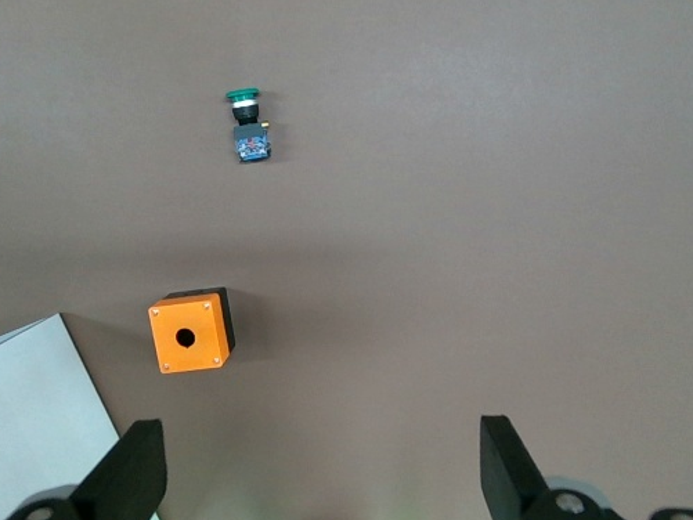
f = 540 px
Question: How wide must the gripper open to fit around the orange box?
A: 3.4 inches B: 5.0 inches
Answer: A

Question: Work out how far the orange box is from the camera's viewpoint.
A: 15.5 inches B: 23.1 inches
Answer: B

